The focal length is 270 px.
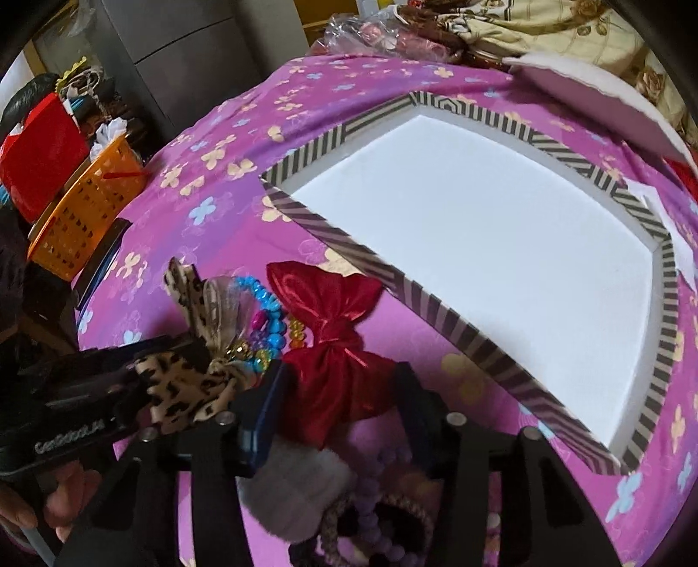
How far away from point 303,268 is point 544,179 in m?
0.238

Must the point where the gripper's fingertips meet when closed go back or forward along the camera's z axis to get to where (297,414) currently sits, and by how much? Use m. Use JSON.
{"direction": "back", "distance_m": 0.024}

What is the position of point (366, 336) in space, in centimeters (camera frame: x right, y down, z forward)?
(1.8, 2.3, 15.5)

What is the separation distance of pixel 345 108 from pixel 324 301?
277mm

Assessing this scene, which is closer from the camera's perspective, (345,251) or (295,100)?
(345,251)

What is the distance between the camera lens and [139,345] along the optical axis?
0.142m

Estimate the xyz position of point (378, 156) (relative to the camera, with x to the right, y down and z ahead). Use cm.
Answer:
(4.1, -13.9, 23.4)

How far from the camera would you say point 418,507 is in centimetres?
9.4

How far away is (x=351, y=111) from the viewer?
0.931 feet

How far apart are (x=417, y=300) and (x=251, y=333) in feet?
0.329

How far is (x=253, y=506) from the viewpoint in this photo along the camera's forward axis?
83 mm

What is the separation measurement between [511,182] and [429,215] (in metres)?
0.094

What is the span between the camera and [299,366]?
118 mm

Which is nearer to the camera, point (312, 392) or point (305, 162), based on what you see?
point (312, 392)

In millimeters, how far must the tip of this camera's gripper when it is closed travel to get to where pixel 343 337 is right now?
20

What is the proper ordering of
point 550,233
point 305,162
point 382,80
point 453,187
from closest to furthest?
point 550,233
point 453,187
point 305,162
point 382,80

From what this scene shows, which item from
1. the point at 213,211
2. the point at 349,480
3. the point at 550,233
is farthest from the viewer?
the point at 213,211

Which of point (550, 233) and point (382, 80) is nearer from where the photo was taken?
point (550, 233)

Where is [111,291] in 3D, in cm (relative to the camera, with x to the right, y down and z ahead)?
(-28.2, -0.9, 24.8)

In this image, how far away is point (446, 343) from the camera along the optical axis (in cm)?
14.2

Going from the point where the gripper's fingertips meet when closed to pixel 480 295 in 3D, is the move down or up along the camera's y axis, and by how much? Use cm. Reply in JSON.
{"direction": "up", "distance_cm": 3.9}

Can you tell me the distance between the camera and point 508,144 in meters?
0.203

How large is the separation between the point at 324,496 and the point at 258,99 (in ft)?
2.125

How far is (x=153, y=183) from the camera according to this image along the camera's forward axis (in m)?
0.366

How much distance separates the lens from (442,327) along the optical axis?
13.3cm

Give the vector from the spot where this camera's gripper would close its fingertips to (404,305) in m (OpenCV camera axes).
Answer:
(0.040, -0.032, 0.029)

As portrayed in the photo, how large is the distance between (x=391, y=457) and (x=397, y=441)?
16 millimetres
